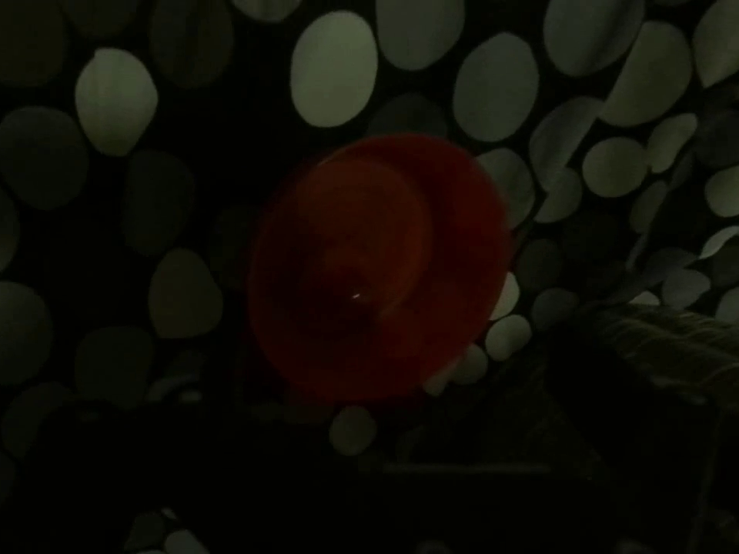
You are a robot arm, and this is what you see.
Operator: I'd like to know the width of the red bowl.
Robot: Around 0.121m across.
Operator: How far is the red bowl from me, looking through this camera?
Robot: About 0.282m from the camera.
